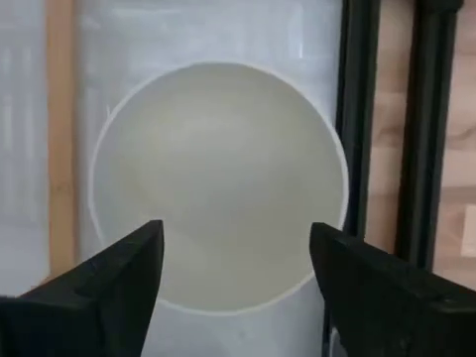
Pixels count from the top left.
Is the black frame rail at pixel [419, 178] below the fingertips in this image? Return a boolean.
False.

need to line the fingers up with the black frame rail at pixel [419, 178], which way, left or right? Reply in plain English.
From the hand's current position, the black frame rail at pixel [419, 178] is to the right.

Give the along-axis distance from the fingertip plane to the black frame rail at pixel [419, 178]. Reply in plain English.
The forward distance from the fingertips along the gripper's axis to the black frame rail at pixel [419, 178] is 12.9 cm.

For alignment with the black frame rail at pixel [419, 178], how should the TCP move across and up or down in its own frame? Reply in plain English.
To center the black frame rail at pixel [419, 178] on the tool axis, the gripper moves 14.9 cm to the right and 2.8 cm down.

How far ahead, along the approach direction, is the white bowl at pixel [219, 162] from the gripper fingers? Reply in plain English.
Only counting the approach direction, the white bowl at pixel [219, 162] is forward of the fingertip plane by 16.7 cm.

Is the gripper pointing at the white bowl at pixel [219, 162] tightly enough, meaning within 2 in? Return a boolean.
True

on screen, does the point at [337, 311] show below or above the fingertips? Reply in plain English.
The point at [337, 311] appears below the fingertips in the photo.

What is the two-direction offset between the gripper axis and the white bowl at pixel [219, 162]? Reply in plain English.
To center the white bowl at pixel [219, 162] on the tool axis, the gripper moves 0.2 cm to the left and 2.7 cm down.

